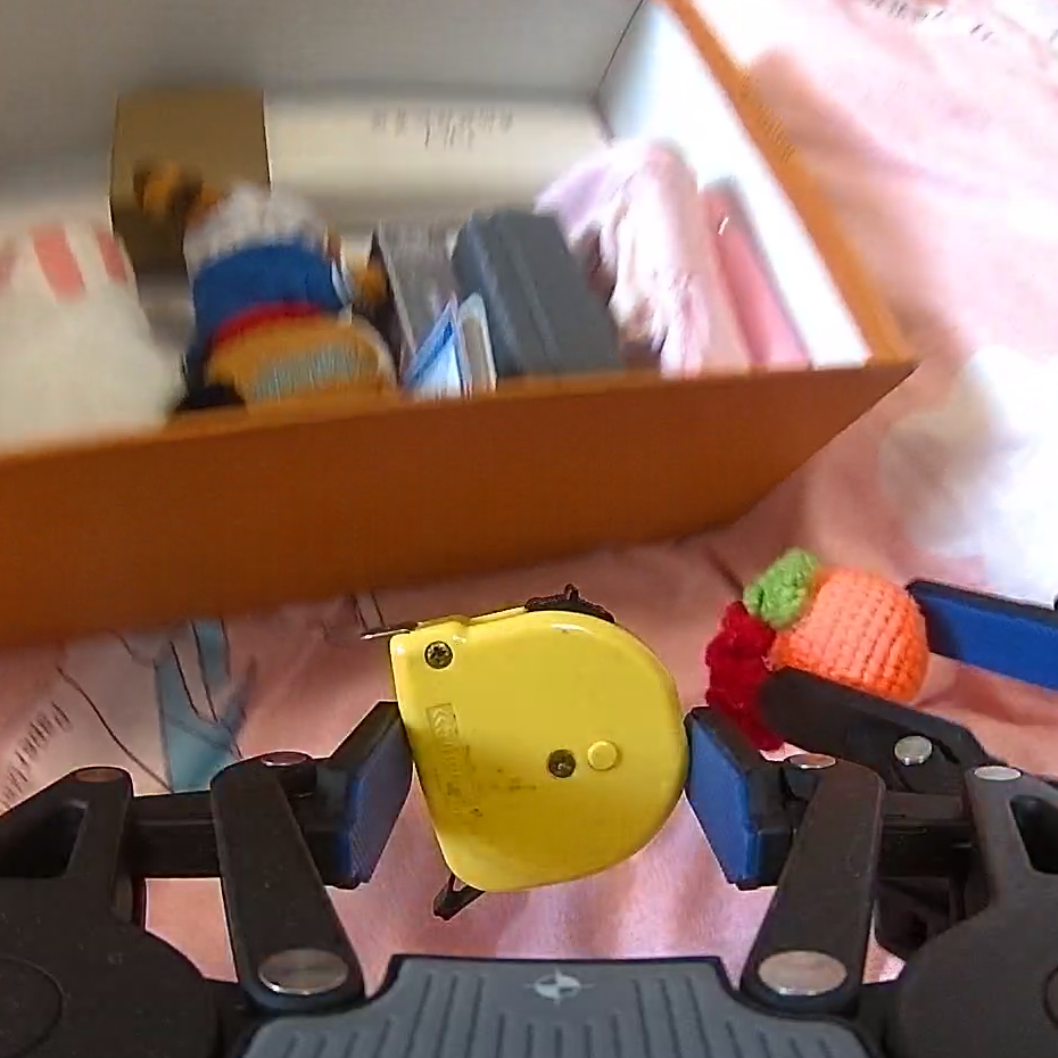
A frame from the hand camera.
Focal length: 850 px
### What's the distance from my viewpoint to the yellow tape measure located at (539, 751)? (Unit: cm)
13.2

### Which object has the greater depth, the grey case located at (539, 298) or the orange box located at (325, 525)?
grey case

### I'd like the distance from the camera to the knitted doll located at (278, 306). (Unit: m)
0.245

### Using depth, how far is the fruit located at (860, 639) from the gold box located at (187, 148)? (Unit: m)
0.272

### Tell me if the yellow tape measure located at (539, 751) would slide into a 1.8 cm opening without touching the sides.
nope

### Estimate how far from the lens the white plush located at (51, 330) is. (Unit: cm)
19.4

